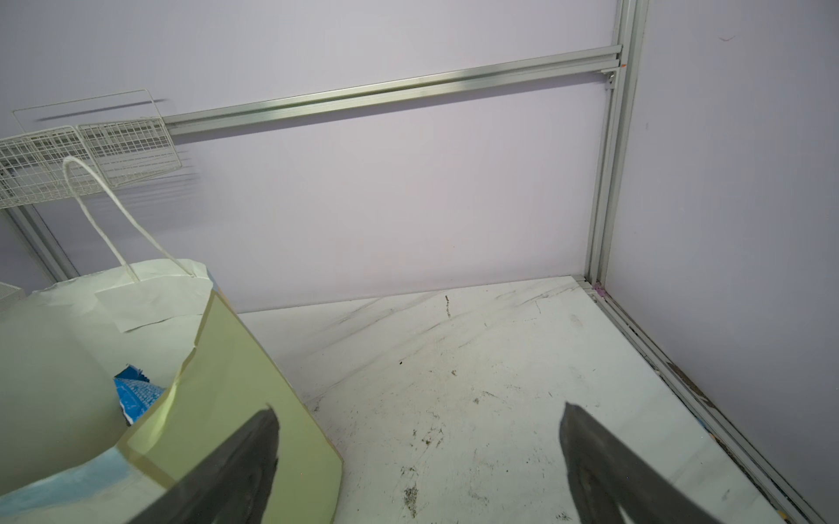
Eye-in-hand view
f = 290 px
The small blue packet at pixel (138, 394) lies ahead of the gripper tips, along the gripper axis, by 9.5cm.
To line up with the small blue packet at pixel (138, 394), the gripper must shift left.
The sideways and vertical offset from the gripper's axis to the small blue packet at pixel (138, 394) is 20.9cm to the left and 10.3cm down.
